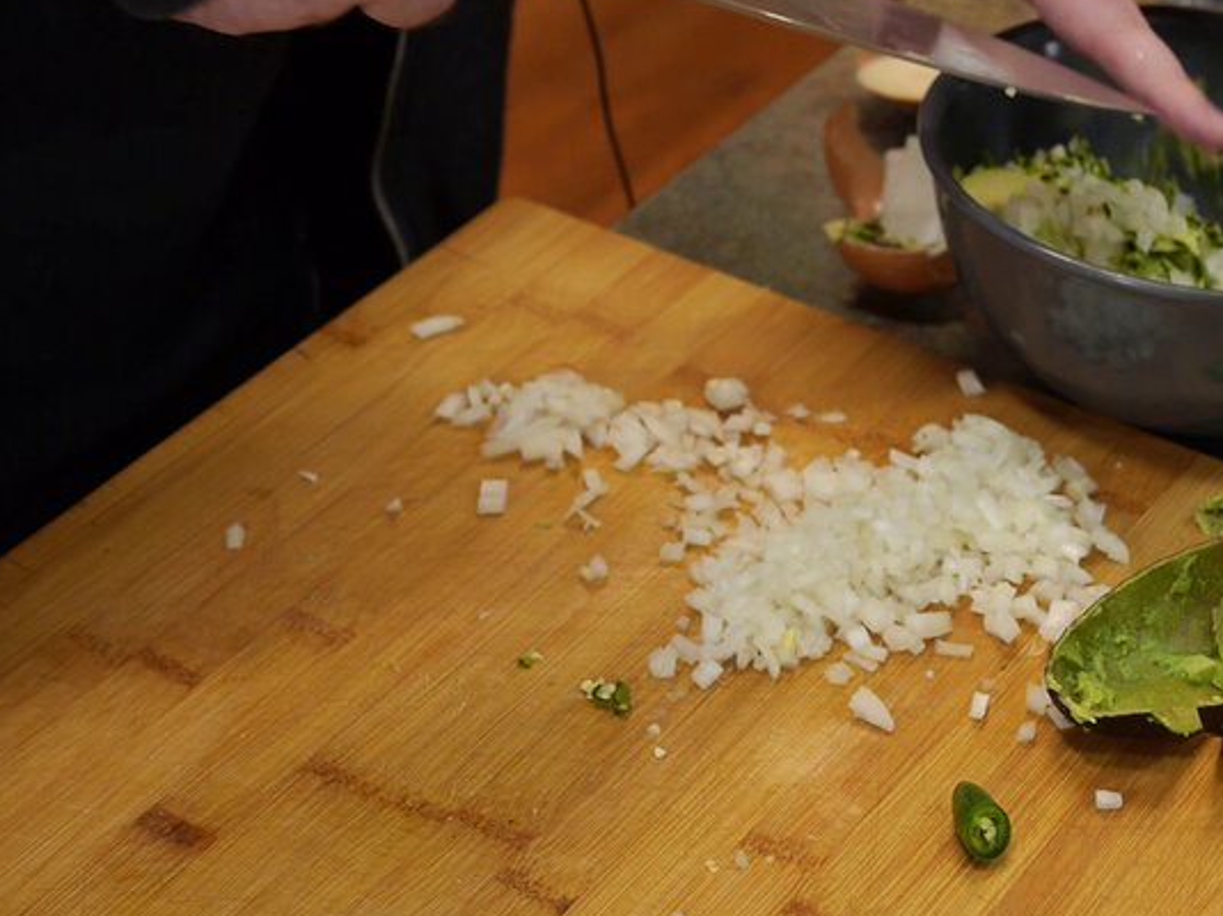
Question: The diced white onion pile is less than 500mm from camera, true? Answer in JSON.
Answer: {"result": false}

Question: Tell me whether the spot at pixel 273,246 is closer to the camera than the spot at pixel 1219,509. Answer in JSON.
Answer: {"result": false}

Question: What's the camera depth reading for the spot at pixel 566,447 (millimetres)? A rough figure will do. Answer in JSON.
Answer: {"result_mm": 953}

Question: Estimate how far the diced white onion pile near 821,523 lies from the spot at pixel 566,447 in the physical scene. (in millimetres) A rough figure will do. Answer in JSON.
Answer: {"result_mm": 86}

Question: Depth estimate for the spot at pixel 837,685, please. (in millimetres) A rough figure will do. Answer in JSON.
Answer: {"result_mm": 878}

